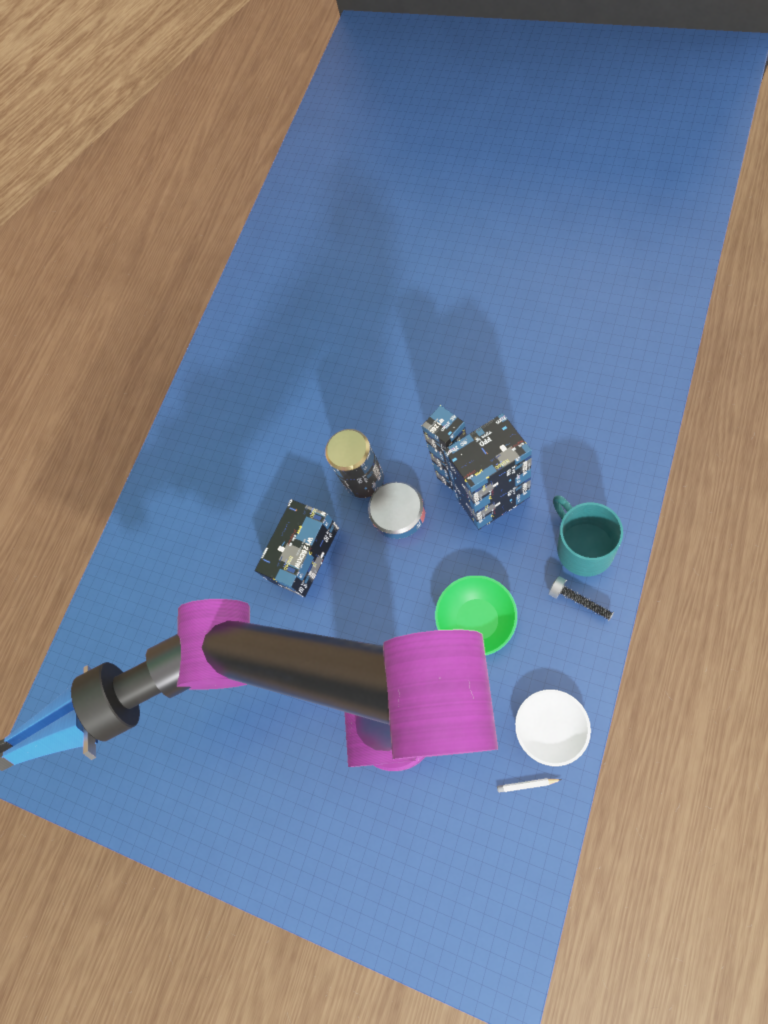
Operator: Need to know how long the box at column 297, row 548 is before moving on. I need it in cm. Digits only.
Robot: 12.3
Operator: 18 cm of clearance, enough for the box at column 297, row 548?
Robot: Yep
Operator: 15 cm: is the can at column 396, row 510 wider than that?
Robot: Nope
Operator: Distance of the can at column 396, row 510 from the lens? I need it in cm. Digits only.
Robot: 104.9
